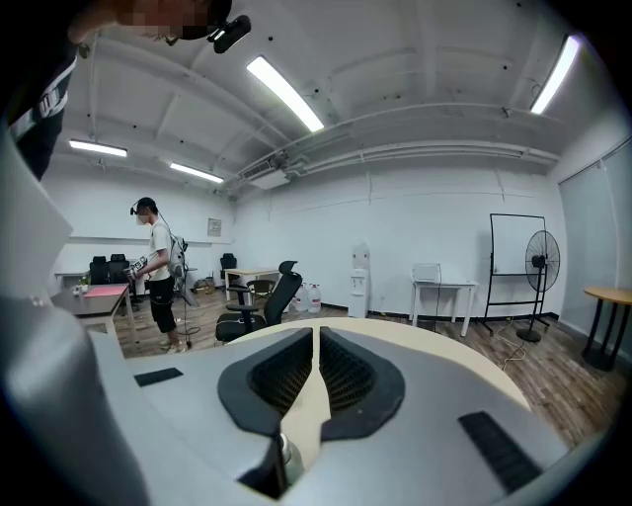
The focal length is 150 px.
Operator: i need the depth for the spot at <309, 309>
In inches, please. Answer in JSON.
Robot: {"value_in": 105.9}
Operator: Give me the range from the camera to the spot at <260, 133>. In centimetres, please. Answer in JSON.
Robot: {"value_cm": 208.4}
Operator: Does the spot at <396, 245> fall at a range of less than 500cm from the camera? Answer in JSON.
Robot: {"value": true}
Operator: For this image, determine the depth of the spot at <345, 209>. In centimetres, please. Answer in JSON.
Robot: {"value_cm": 269.8}
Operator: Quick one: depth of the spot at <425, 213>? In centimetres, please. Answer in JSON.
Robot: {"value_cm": 205.0}
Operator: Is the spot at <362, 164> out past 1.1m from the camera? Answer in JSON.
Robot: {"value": true}
